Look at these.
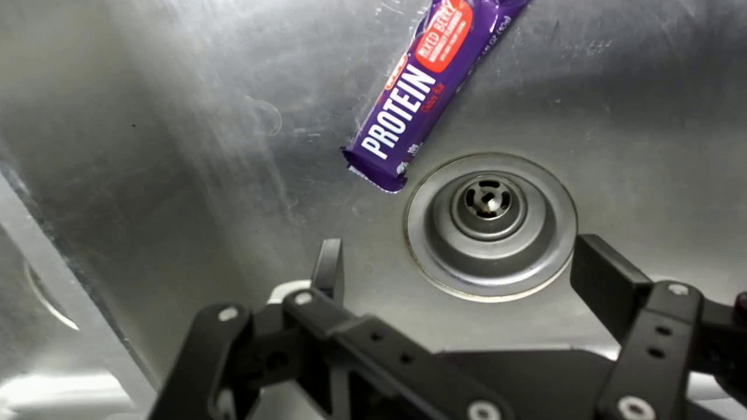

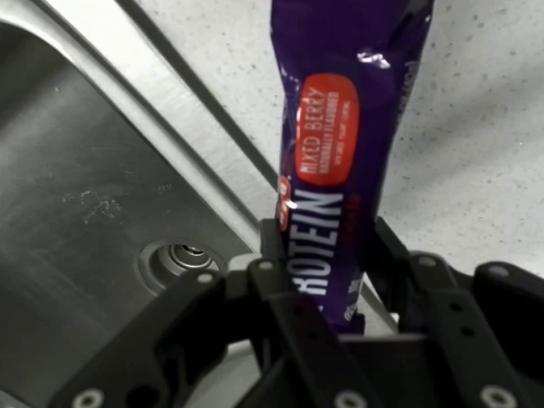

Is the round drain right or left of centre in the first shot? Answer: Right.
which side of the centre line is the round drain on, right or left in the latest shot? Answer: Left.
